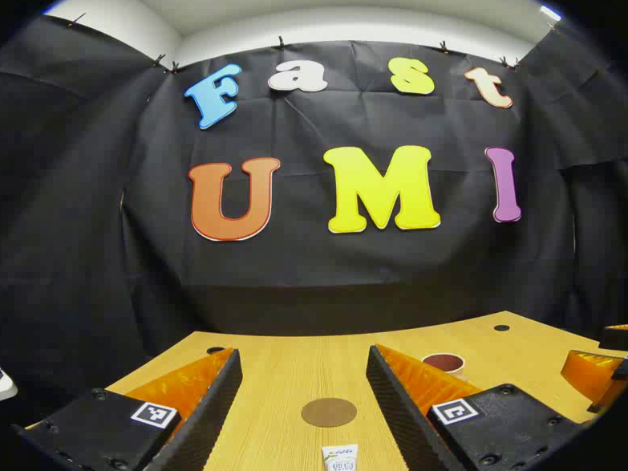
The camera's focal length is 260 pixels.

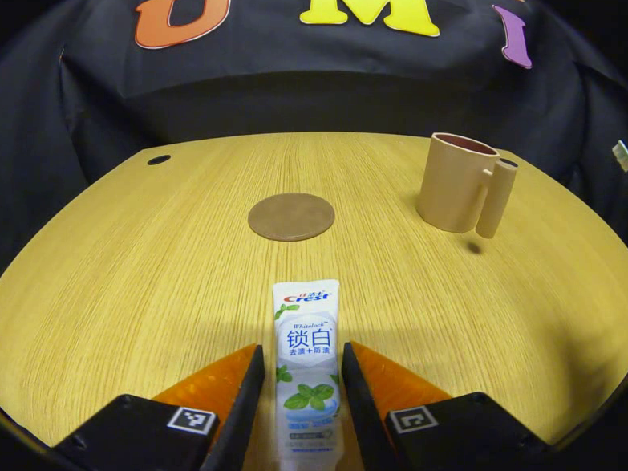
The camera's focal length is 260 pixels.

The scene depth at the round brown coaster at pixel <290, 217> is 0.266 meters.
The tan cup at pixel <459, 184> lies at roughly 0.212 meters from the camera.
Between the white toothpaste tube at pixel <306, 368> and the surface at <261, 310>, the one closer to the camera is the white toothpaste tube at pixel <306, 368>.
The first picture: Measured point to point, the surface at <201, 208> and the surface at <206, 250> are 0.143 meters apart.
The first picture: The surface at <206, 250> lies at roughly 0.682 meters from the camera.
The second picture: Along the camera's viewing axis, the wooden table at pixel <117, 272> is 0.191 meters out.
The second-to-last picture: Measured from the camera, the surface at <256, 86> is 0.760 meters away.
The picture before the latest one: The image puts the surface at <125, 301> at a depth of 0.624 meters.
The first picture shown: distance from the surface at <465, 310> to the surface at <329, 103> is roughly 0.881 meters
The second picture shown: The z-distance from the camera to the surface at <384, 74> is 0.456 meters.
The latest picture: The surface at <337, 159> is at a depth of 0.424 meters.
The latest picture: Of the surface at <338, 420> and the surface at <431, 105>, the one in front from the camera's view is the surface at <338, 420>.
